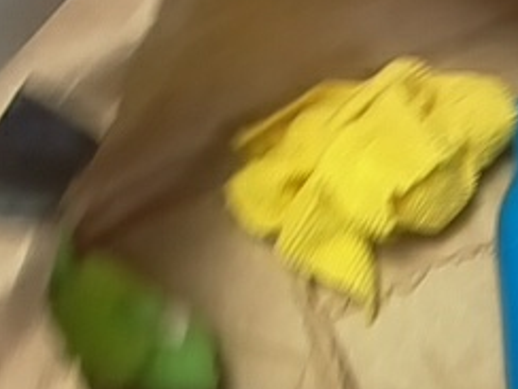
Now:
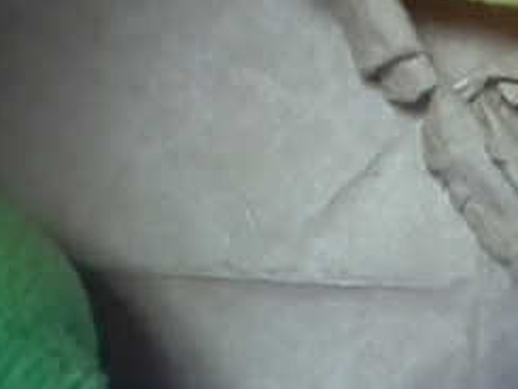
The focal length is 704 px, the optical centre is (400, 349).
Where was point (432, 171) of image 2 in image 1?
[304, 329]
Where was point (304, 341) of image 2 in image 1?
[254, 367]
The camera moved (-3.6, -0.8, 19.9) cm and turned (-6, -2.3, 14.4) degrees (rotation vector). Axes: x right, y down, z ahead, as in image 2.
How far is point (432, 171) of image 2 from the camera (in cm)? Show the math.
Same point in image 1: (304, 329)
Lens distortion: small
Corrected for the turn = (304, 329) rotated by (6, 2.3, -14.4) degrees = (321, 277)
Shift in x = 321 − 432 = -111 px
Pixels from centre = 321 − 400 = -79 px
Depth = (focal length × move right − pixels from centre × move ahead) / shift = (704 × (-3.6) − (-79) × 19.9) / (-111) = (-2534.4 − (-1572.1)) / (-111) = -962.3 / (-111) = 8.7 cm
